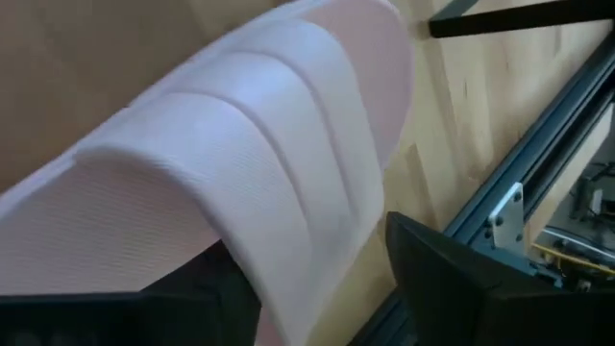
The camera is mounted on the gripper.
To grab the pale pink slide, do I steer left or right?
That's left.
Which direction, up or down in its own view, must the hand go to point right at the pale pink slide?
Nudge it up.
